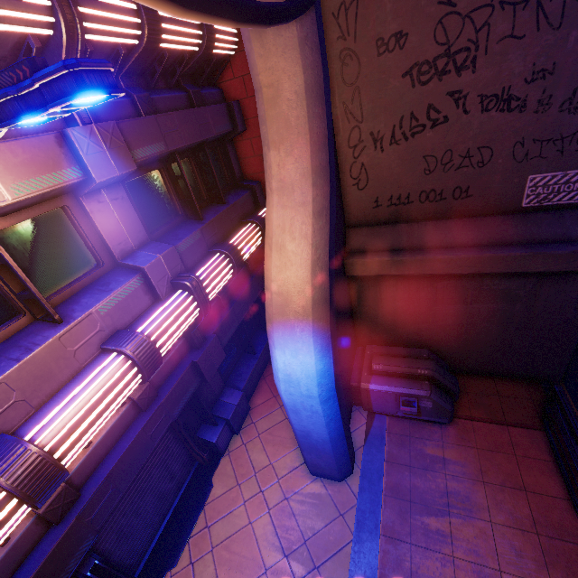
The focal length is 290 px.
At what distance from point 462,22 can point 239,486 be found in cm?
1012

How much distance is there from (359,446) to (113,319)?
20.3 feet

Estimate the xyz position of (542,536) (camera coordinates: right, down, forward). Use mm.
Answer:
(4510, 4413, 5145)

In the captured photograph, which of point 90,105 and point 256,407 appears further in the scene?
point 256,407

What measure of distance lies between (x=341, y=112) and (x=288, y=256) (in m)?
3.39

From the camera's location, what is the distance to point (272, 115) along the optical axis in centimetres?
461

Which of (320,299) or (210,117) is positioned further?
(210,117)

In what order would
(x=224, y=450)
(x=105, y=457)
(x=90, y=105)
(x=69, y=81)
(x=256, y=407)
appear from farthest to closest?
1. (x=256, y=407)
2. (x=224, y=450)
3. (x=105, y=457)
4. (x=90, y=105)
5. (x=69, y=81)

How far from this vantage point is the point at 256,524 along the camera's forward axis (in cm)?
624

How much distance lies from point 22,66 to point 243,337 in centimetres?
903

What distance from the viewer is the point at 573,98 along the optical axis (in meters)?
4.72

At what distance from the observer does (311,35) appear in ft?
13.5

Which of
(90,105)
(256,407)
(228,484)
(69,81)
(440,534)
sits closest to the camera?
(69,81)

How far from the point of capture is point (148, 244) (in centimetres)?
588

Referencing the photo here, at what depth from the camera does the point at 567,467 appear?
588 centimetres

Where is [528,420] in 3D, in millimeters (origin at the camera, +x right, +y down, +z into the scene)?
(5617, 3078, 6770)

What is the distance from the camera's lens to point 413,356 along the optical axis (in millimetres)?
7453

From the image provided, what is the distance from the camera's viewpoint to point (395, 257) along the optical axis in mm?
6523

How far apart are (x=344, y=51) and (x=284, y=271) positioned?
4.23m

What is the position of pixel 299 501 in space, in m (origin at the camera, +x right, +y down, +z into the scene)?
(0.23, 4.72, 6.42)

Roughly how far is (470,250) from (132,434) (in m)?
7.51

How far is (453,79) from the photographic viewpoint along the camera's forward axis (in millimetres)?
5039

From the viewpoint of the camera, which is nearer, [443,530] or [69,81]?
[69,81]
